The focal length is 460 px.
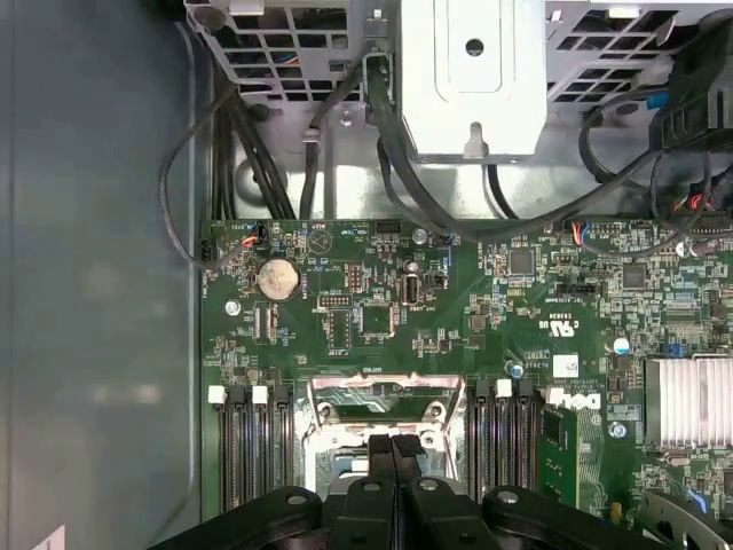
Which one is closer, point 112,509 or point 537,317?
point 112,509

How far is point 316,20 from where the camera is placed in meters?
0.165

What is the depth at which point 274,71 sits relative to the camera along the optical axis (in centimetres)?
20.3

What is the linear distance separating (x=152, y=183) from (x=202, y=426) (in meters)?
0.121

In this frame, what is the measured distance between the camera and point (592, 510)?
9.03 inches

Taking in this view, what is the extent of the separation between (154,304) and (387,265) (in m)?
0.109

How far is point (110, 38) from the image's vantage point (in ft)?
0.487

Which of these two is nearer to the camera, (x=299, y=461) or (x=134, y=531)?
(x=134, y=531)

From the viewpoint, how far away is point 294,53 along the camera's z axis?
18.8cm

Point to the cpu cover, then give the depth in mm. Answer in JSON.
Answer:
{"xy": [378, 394], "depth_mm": 229}

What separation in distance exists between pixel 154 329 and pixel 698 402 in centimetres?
25.5

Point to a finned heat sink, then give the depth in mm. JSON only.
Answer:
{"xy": [688, 402], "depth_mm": 219}

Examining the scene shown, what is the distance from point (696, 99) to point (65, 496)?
0.799 feet

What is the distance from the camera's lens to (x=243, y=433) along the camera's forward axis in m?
0.226

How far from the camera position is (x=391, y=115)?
15.8cm

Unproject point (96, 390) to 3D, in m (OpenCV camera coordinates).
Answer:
(-0.084, 0.035, 0.142)

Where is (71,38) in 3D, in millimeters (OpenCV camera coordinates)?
(-83, -69, 128)

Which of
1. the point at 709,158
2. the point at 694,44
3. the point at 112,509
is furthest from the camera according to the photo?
the point at 709,158

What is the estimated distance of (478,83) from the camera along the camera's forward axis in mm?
149
